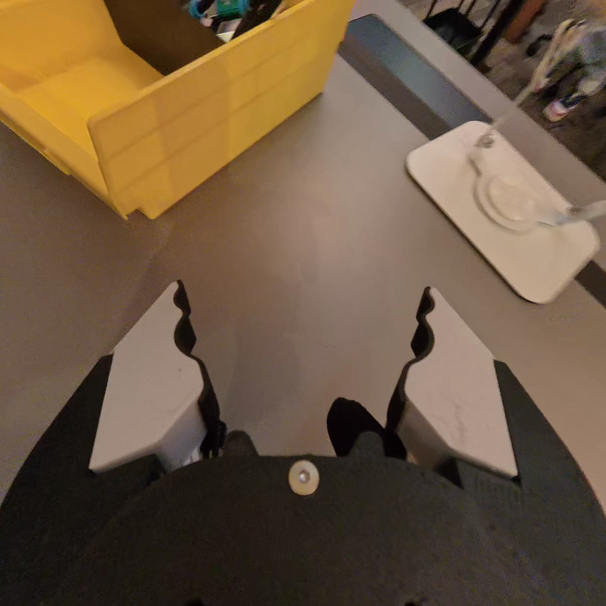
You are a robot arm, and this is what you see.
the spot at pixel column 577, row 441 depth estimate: 23.5 centimetres
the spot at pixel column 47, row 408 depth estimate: 17.6 centimetres
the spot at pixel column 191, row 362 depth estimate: 7.9 centimetres
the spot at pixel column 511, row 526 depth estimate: 4.7 centimetres
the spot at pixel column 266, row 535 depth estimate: 4.2 centimetres
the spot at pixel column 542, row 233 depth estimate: 30.3 centimetres
